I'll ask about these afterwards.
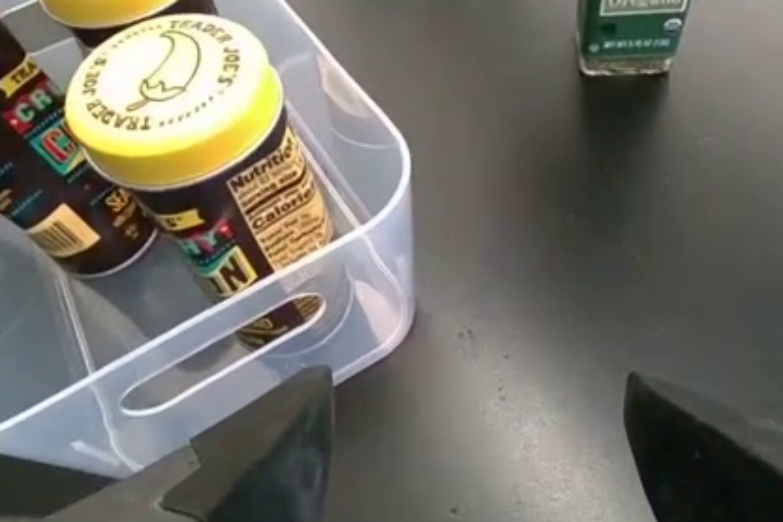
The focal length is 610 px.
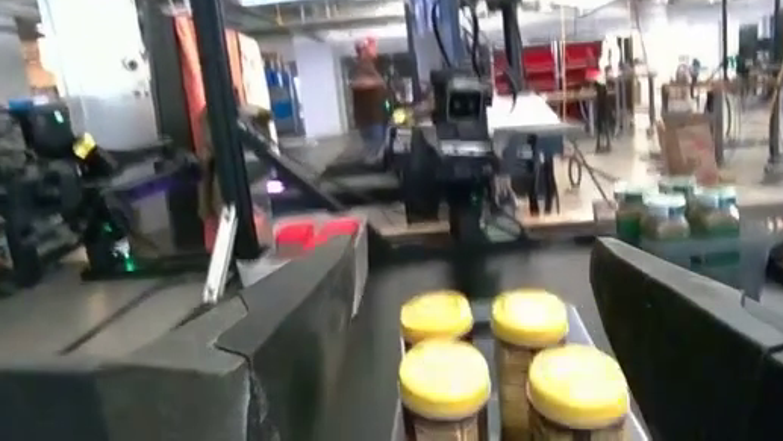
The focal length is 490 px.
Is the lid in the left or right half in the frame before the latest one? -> left
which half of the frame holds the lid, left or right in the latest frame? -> right
